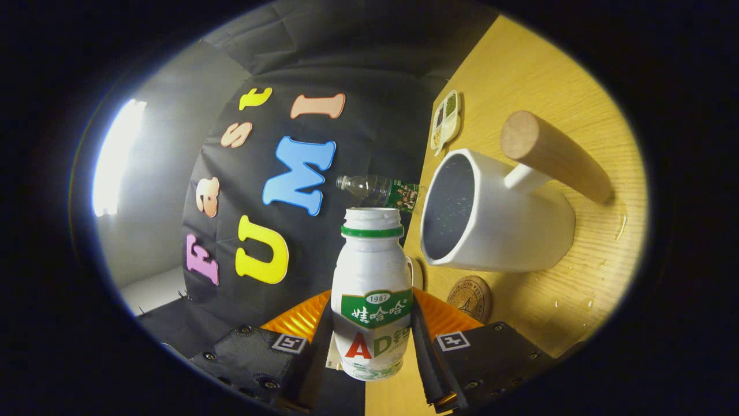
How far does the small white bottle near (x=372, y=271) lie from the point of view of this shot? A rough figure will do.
Approximately 10 cm.
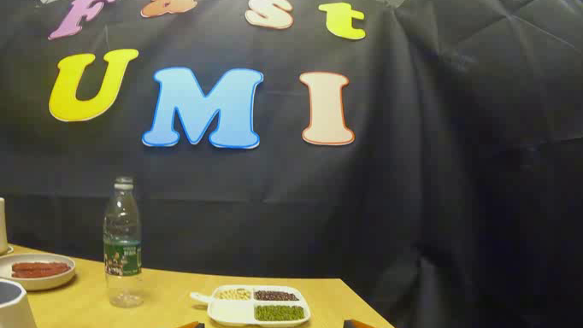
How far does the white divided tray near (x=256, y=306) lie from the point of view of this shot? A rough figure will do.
Approximately 34 cm.
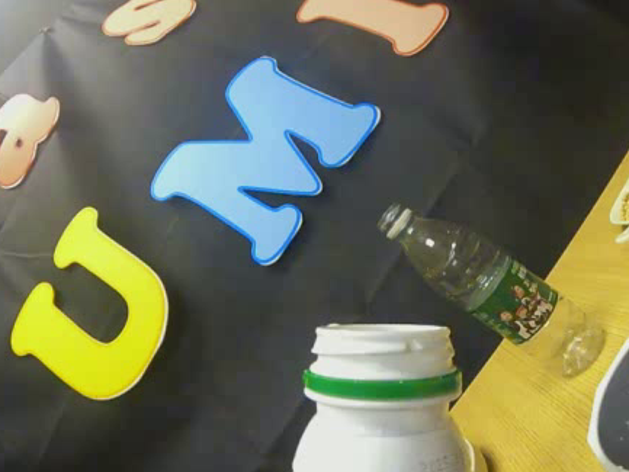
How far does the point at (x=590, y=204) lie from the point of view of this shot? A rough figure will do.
Approximately 75 cm.
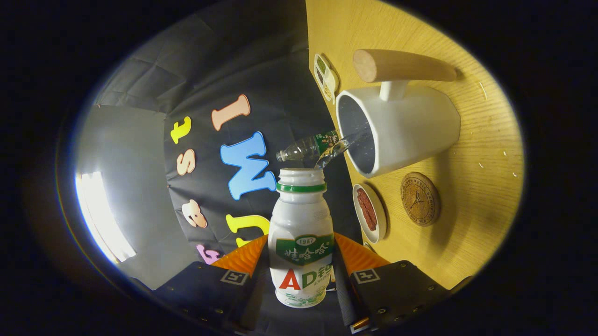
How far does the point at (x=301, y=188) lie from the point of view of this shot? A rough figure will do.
Approximately 10 cm.
